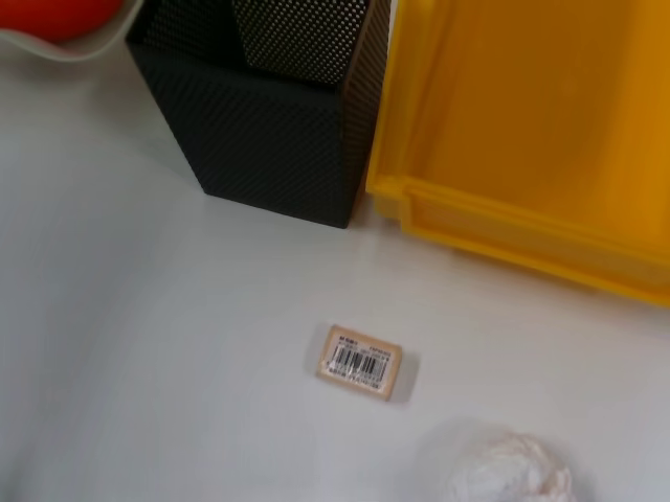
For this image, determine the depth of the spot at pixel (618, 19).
Roughly 330 mm from the viewpoint.
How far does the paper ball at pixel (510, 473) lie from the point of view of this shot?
Maybe 238 mm.
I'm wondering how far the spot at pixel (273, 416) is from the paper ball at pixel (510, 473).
About 97 mm.
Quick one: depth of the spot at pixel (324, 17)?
278 mm.
